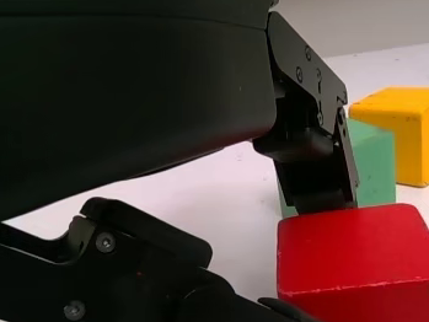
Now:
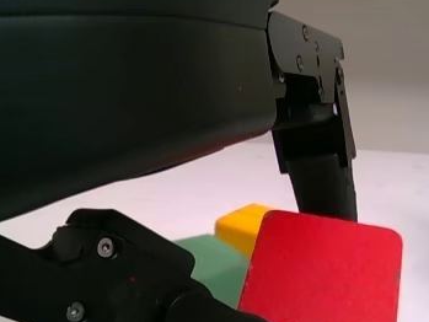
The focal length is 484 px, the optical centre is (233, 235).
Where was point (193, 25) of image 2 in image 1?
on the gripper
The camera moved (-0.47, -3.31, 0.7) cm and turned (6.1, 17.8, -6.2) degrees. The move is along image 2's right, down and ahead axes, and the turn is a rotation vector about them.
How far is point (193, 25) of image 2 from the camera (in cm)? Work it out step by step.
In image 1: it moves with the camera, so can't triangulate
Depth ≈ 6.6 cm
